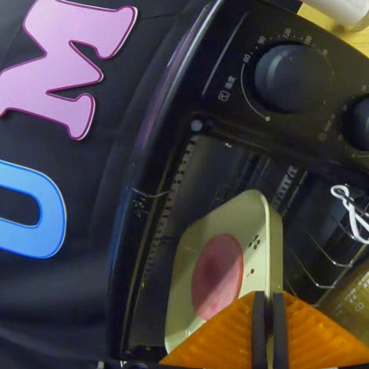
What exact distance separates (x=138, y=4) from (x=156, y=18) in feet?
0.224

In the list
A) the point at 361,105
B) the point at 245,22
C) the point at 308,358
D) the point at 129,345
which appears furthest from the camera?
the point at 129,345

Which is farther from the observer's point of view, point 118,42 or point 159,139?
point 118,42

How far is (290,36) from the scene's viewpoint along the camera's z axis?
0.110 m

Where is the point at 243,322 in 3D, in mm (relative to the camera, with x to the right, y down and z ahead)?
(22, 69, 108)

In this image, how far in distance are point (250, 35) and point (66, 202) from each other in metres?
0.696

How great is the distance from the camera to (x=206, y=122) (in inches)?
4.94

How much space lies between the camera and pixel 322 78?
10.9cm

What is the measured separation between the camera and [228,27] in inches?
4.17

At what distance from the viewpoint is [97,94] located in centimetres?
62.2

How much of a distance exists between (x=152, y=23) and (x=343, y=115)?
61.2 centimetres

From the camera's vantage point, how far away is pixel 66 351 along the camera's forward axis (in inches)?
33.28

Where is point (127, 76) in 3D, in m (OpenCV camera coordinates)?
(-0.150, -0.283, 0.614)

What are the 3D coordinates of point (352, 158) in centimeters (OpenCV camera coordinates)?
(10.0, -1.9, 14.9)

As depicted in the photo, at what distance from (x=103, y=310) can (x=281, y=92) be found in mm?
933

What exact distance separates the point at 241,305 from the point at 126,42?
0.663 meters

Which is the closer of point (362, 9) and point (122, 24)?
point (362, 9)

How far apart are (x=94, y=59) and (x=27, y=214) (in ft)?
1.579

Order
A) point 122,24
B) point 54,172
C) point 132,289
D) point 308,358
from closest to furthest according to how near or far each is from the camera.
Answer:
1. point 308,358
2. point 132,289
3. point 122,24
4. point 54,172

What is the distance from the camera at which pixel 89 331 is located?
0.849 metres

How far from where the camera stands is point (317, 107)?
0.417 ft

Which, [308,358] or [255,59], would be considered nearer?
[308,358]

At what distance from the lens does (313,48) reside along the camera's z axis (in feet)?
0.374
